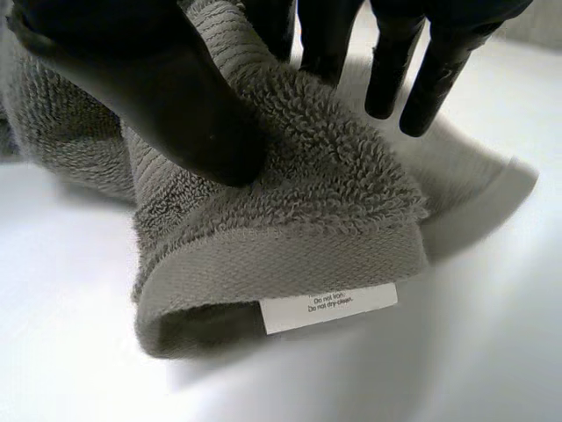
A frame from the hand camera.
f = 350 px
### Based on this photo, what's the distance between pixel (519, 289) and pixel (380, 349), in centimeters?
Roughly 10.7 centimeters.

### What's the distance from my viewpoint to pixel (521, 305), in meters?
It's about 0.225 meters away.

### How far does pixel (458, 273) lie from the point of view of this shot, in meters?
It's roughly 0.241 meters from the lens.

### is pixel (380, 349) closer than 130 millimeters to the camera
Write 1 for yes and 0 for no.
0

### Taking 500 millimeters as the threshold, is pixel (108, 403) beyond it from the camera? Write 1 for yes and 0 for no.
0

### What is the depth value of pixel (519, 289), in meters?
0.232 meters.

